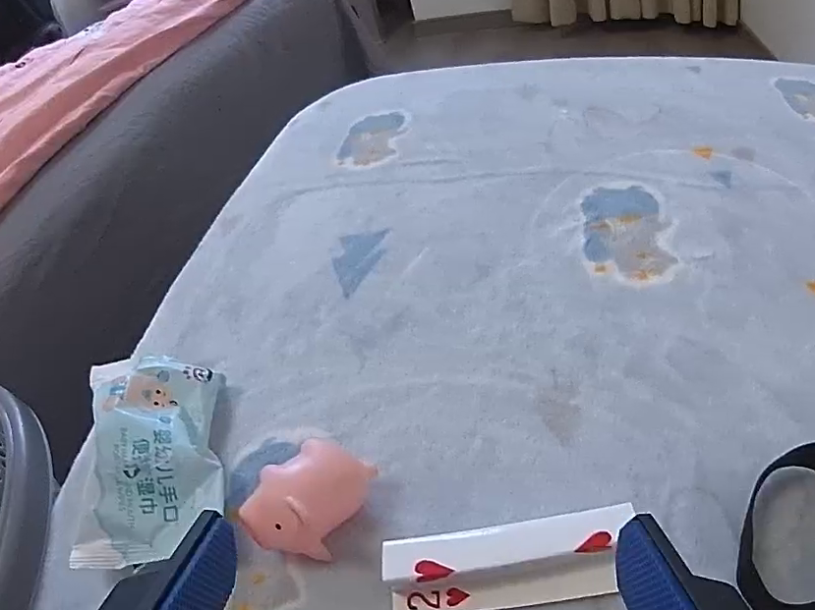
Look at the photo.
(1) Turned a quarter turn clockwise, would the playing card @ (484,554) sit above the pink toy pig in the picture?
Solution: no
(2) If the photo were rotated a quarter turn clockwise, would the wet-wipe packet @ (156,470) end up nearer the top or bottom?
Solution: top
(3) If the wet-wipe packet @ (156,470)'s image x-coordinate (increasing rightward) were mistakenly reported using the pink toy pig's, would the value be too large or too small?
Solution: too large
